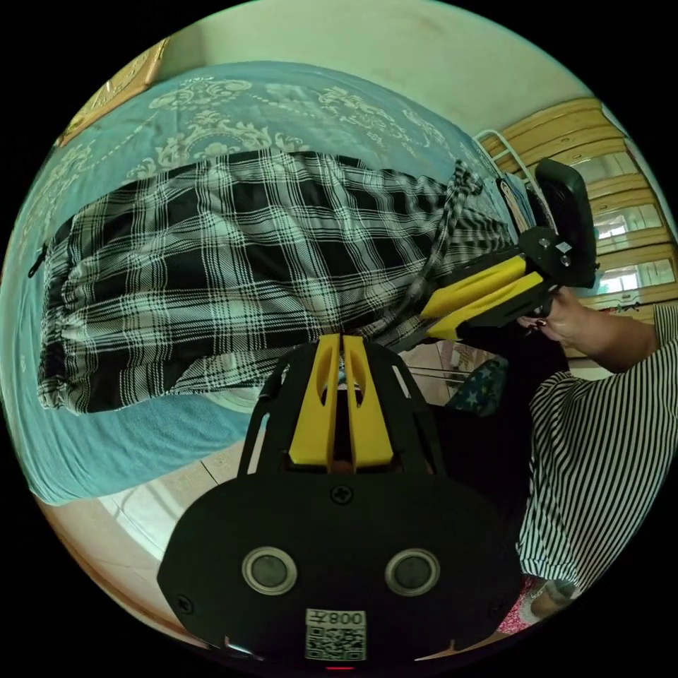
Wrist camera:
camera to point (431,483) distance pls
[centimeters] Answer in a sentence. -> The photo places point (431,483) at a depth of 5 centimetres.
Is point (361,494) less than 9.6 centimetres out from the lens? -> yes
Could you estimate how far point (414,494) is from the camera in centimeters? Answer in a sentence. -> From the lens, point (414,494) is about 5 centimetres away.
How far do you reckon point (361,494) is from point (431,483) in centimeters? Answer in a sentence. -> The segment joining point (361,494) and point (431,483) has a length of 2 centimetres.
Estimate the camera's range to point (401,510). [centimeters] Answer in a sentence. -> Relative to the camera, point (401,510) sits at a depth of 4 centimetres.
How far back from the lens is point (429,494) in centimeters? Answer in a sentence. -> Point (429,494) lies at roughly 5 centimetres from the camera.
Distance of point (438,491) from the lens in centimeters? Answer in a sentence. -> Point (438,491) sits 5 centimetres from the camera.
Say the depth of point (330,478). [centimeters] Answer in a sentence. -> The scene depth at point (330,478) is 5 centimetres.
